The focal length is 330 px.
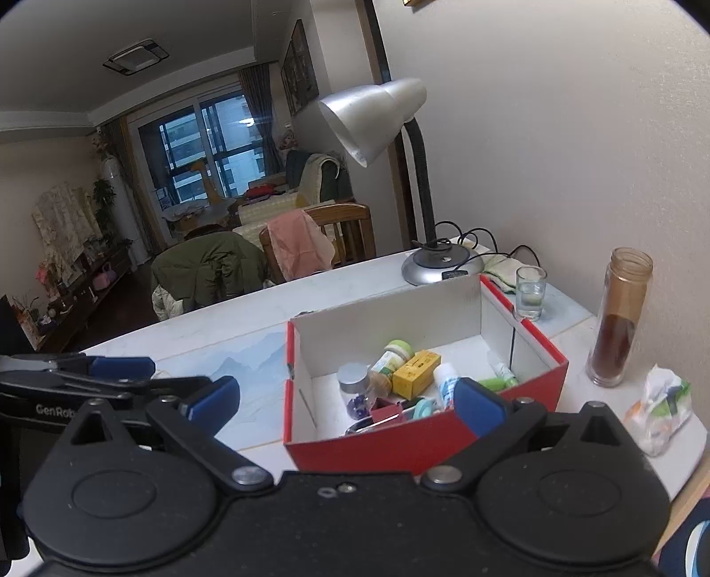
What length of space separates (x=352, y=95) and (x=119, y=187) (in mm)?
4883

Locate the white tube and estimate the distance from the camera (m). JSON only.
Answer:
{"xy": [445, 377], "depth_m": 0.395}

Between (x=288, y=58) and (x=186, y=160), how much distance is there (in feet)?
7.88

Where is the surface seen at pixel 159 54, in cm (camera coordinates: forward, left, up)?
(237.2, 205.8, 270.9)

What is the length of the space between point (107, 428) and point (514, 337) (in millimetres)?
412

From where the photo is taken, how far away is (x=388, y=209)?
2324mm

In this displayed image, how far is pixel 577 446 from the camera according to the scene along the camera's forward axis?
2.23 inches

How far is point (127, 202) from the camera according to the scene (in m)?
3.89

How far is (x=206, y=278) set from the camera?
4.571 feet

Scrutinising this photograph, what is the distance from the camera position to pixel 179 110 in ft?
12.72

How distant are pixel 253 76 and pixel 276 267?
13.625 ft

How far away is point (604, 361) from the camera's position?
0.33 m

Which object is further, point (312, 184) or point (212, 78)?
point (212, 78)

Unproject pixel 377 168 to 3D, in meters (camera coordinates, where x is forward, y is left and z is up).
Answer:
(2.163, -0.202, 0.934)

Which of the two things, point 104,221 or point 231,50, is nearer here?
point 231,50

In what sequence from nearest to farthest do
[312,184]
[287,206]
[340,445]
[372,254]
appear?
1. [340,445]
2. [372,254]
3. [312,184]
4. [287,206]

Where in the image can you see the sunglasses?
(368, 427)

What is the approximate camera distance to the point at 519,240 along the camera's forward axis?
718 mm

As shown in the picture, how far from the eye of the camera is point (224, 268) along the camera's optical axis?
1.37m
